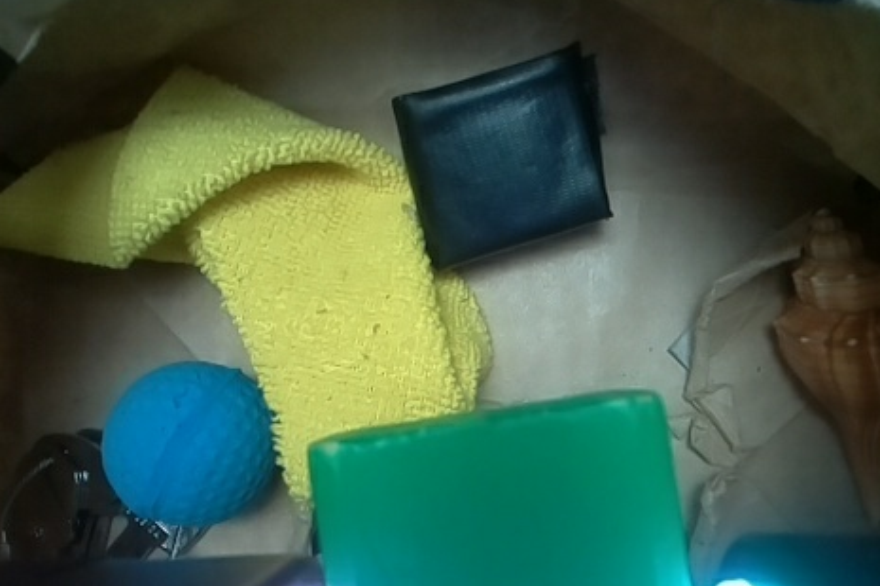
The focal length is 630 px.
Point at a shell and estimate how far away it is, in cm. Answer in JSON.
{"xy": [843, 320], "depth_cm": 14.7}
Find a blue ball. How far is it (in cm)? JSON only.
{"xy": [190, 445], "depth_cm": 13.5}
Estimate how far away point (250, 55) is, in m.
0.147
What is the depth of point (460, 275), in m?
0.175
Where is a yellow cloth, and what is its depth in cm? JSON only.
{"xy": [332, 273], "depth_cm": 14.7}
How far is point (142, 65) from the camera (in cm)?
13.8
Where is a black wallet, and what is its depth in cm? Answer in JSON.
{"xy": [504, 150], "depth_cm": 14.7}
